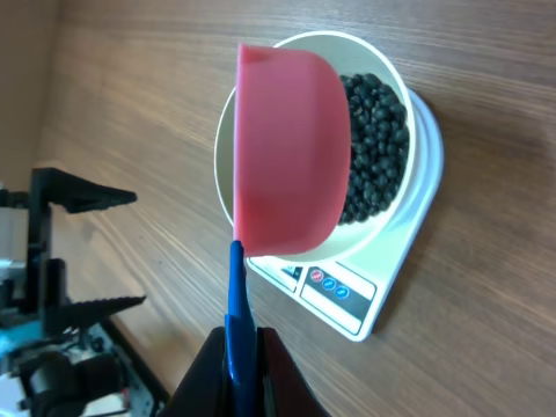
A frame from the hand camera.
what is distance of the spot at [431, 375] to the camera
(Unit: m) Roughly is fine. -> 0.32 metres
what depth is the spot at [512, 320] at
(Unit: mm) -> 286 millimetres
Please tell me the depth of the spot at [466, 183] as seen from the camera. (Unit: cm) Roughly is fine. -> 30 centimetres
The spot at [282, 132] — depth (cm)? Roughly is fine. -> 12 centimetres
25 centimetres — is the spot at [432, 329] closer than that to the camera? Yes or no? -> no
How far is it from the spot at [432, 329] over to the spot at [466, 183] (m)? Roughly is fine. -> 0.12 metres
